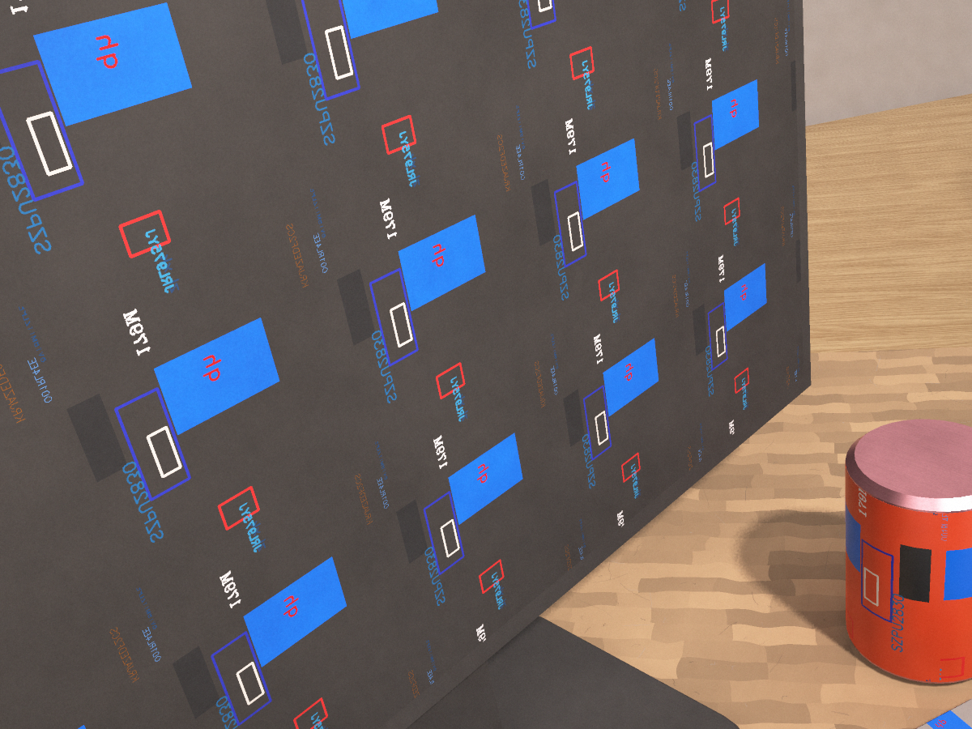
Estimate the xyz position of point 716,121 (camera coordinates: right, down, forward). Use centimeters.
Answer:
(10.6, -11.2, 45.8)

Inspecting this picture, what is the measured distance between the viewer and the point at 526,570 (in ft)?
1.43

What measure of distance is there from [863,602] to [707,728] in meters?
0.10

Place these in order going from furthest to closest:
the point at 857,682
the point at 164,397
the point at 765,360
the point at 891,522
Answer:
the point at 765,360 → the point at 857,682 → the point at 891,522 → the point at 164,397

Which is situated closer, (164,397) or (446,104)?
(164,397)

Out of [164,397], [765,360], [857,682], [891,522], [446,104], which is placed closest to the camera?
[164,397]

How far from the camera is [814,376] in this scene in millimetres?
756

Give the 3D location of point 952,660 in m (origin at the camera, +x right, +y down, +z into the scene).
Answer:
(0.220, 0.140, 0.470)

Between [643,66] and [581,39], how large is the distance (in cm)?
4.1

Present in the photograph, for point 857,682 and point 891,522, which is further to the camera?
point 857,682

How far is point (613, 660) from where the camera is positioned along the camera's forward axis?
0.52m

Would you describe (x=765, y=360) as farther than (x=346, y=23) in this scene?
Yes

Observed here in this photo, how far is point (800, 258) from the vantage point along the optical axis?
0.54 m

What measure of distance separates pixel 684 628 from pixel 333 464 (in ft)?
0.92

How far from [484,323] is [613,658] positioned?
228 millimetres

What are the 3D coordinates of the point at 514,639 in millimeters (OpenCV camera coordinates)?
(16, 150, 544)

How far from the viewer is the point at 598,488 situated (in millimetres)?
458

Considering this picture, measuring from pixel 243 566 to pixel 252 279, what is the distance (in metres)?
0.10

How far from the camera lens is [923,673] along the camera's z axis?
0.48m

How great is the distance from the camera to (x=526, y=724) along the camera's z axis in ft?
1.61

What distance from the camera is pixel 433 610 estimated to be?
1.306 ft

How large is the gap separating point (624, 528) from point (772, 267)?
16.0 centimetres

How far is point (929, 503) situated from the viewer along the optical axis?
435 millimetres
